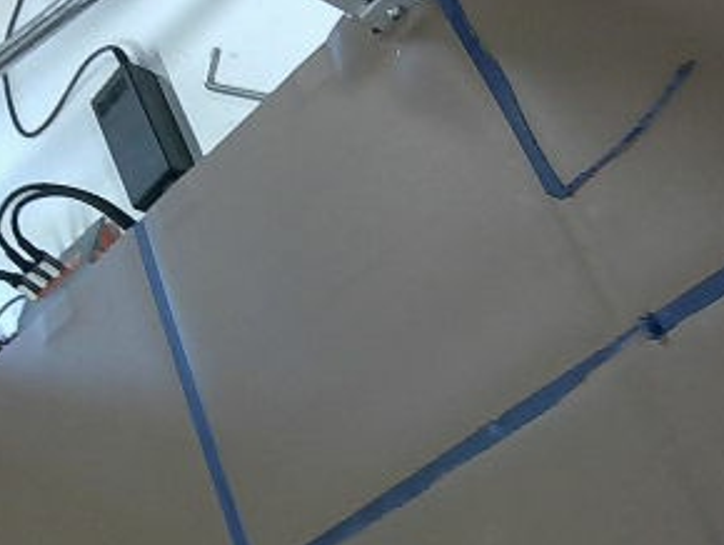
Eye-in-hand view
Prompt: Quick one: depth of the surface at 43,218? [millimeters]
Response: 857

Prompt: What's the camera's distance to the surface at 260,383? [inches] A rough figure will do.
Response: 24

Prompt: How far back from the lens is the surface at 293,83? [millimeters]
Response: 638

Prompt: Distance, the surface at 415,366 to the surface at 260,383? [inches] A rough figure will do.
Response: 4

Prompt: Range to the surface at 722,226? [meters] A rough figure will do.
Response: 0.47

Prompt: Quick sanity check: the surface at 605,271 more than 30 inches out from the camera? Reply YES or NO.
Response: NO

